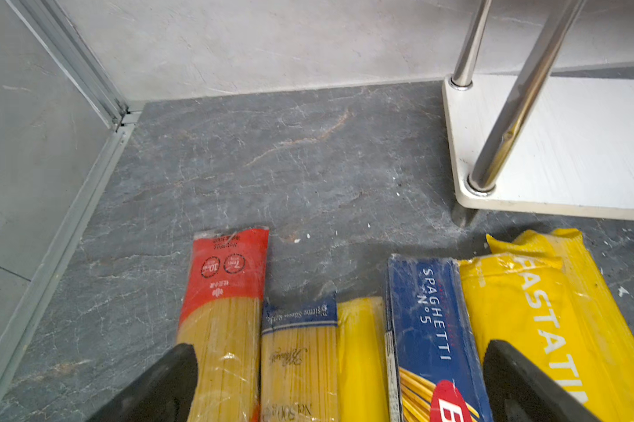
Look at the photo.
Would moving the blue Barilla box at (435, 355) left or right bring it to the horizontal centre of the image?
left
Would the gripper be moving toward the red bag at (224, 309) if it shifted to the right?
no
